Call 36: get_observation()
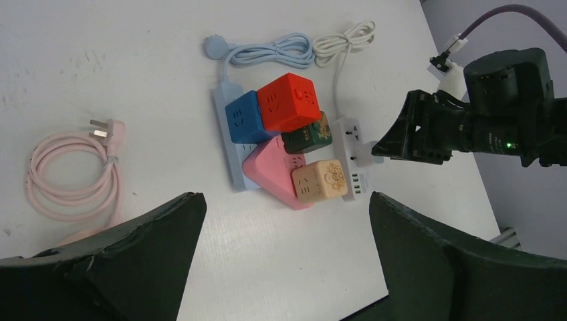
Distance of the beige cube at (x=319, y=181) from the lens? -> I'd say 414 mm.
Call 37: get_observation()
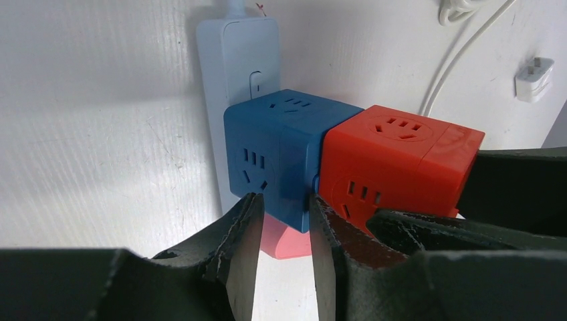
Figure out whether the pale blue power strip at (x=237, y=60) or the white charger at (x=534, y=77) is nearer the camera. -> That's the pale blue power strip.
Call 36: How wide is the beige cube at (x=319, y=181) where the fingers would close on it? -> 76 mm, roughly.
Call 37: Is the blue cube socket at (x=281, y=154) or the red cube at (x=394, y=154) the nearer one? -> The red cube is closer to the camera.
